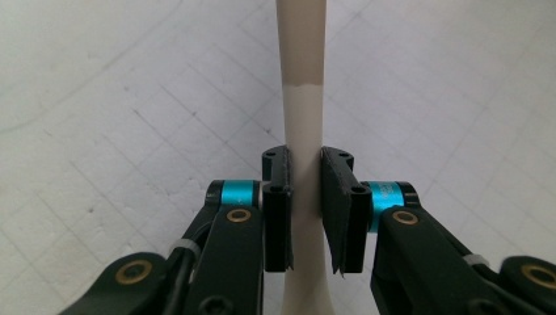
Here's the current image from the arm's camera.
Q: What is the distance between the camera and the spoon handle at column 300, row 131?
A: The spoon handle at column 300, row 131 sits about 8.7 cm away.
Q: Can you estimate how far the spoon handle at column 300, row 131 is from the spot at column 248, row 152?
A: About 6.6 cm, straight-line.
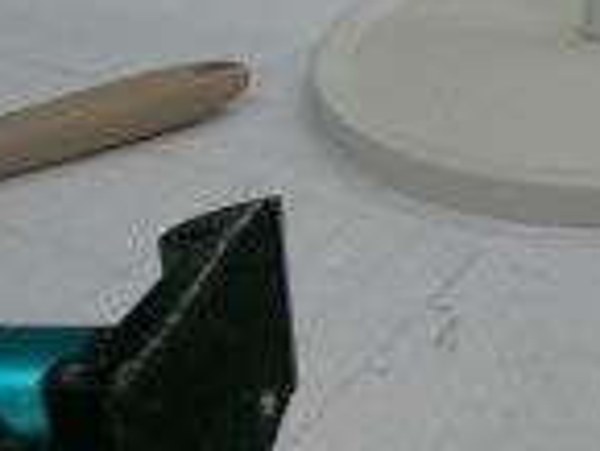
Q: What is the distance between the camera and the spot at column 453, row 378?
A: The spot at column 453, row 378 sits about 18.7 cm away.
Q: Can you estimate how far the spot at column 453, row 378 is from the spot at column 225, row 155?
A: About 12.8 cm, straight-line.
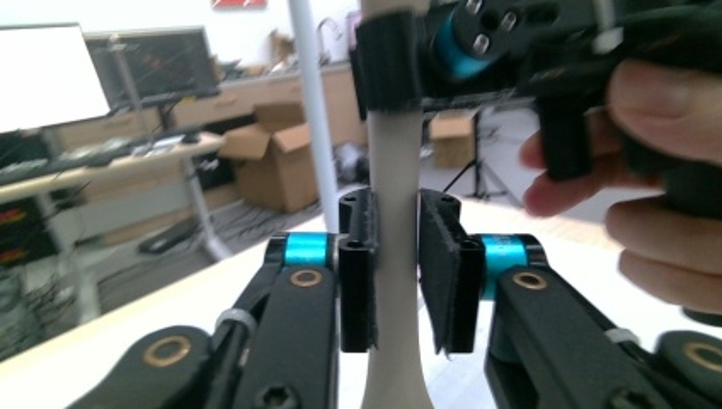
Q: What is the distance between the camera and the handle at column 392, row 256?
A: The handle at column 392, row 256 sits about 9.5 cm away.
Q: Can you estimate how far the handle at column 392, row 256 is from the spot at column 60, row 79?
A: About 183.0 cm, straight-line.
